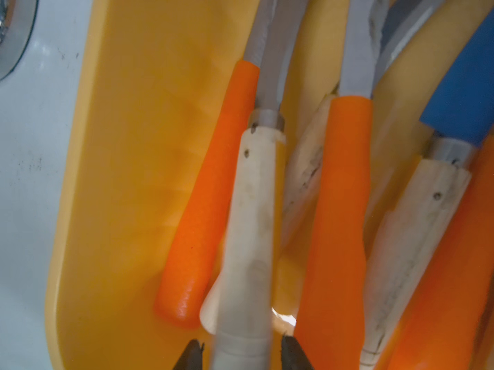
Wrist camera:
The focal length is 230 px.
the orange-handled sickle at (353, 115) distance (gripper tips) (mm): 98
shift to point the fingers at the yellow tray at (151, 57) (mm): left 32, up 98
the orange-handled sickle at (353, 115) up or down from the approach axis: up
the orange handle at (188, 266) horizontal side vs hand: left
